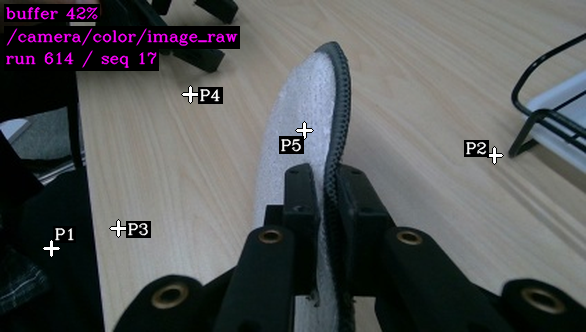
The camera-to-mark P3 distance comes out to twenty-one centimetres.
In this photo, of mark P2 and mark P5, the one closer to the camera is mark P5.
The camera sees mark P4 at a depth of twenty-seven centimetres.
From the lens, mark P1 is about twenty-six centimetres away.
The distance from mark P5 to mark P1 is twenty-seven centimetres.
